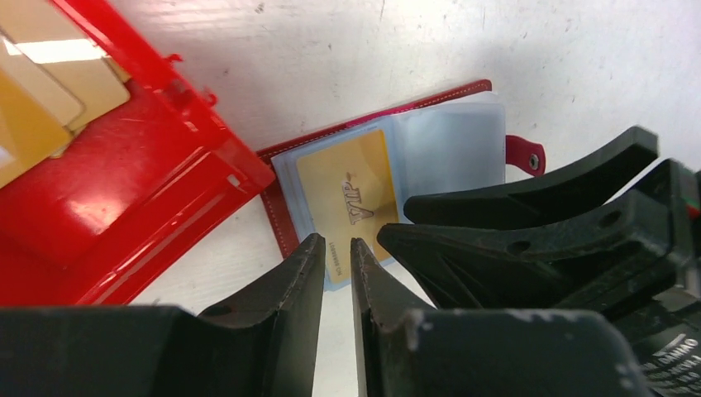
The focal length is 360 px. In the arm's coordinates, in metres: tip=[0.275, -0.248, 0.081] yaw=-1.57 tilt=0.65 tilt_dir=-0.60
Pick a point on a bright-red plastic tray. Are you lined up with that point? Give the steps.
Bright-red plastic tray: pixel (112, 207)
Spot straight below the gripper: (300, 199)
Error right in the picture ≈ -0.091 m
Error up in the picture ≈ 0.005 m (as if seen from straight overhead; perspective puts the point's pixel below the landing spot)
Picture right, in the arm's axes = (cos(yaw), sin(yaw)) = (cos(-1.57), sin(-1.57)) = (0.001, -1.000)
Picture up, in the arm's axes = (-sin(yaw), cos(yaw)) = (1.000, 0.001)
Move = error right * picture right + error up * picture up = -0.091 * (0.001, -1.000) + 0.005 * (1.000, 0.001) = (0.005, 0.091) m
Goal = tip + move = (0.275, -0.248) + (0.005, 0.091) = (0.280, -0.157) m
Length of the move = sqrt(0.005^2 + 0.091^2) = 0.091 m
Lined up (within 0.02 m)? 0.091 >= 0.02, so no
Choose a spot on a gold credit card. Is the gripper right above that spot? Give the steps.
Gold credit card: pixel (40, 29)
Spot straight below the gripper: (300, 199)
Error right in the picture ≈ -0.097 m
Error up in the picture ≈ 0.083 m
Picture right, in the arm's axes = (cos(yaw), sin(yaw)) = (cos(-1.57), sin(-1.57)) = (0.001, -1.000)
Picture up, in the arm's axes = (-sin(yaw), cos(yaw)) = (1.000, 0.001)
Move = error right * picture right + error up * picture up = -0.097 * (0.001, -1.000) + 0.083 * (1.000, 0.001) = (0.083, 0.097) m
Goal = tip + move = (0.275, -0.248) + (0.083, 0.097) = (0.358, -0.151) m
Length of the move = sqrt(0.083^2 + 0.097^2) = 0.128 m
Lined up (within 0.02 m)? 0.128 >= 0.02, so no
